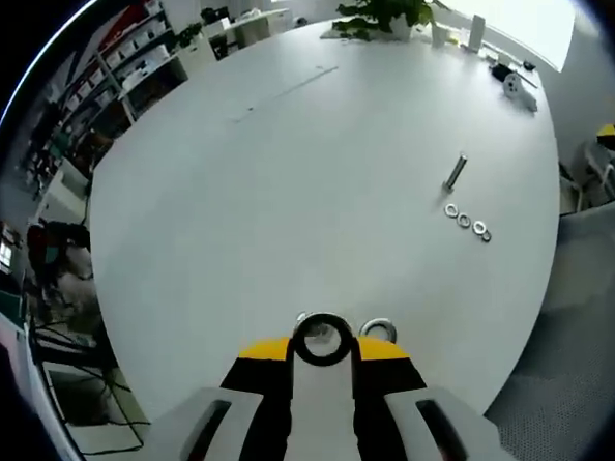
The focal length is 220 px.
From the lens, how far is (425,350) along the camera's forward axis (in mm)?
173

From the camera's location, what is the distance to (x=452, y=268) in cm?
20.2

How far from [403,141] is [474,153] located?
0.420 ft

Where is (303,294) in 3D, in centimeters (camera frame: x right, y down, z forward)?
(-0.4, 6.7, 22.1)

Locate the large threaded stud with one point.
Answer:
[302,321]

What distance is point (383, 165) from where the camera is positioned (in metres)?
0.28

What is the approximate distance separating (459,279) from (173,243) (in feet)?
1.24

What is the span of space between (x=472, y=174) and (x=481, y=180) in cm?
1.7

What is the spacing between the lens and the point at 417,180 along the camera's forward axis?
257 mm

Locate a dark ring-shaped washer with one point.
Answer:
[322, 340]

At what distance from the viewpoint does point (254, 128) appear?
0.36 meters

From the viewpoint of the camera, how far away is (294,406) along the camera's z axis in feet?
0.56

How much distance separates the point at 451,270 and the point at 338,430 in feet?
0.69

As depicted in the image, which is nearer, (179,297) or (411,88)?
(179,297)

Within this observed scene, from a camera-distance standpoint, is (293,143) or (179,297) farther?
(293,143)

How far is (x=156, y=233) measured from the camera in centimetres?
30.0

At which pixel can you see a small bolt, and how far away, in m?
[455, 172], 0.209 m

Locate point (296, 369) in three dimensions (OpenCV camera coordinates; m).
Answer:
(-0.013, 0.138, 0.188)

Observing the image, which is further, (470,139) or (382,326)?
(470,139)

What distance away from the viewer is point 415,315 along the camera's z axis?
0.19 m
